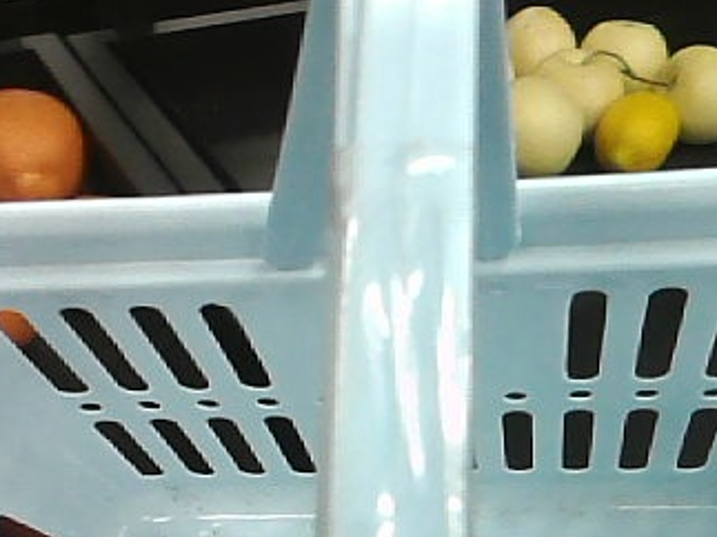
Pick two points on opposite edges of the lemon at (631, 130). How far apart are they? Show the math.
True size ≈ 6.6 cm
Endpoints: (596, 130), (678, 130)
Size in pixels = 678 - 596 = 82 px
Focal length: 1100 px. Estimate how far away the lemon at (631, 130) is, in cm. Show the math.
Depth = focal length * true size / size in pixels = 1100 * 6.6 / 82 = 88.5 cm
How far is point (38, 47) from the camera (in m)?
0.904
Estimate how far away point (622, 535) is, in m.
0.327
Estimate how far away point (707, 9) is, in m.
1.200
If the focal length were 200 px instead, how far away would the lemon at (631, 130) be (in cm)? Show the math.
Depth = focal length * true size / size in pixels = 200 * 6.6 / 82 = 16.1 cm
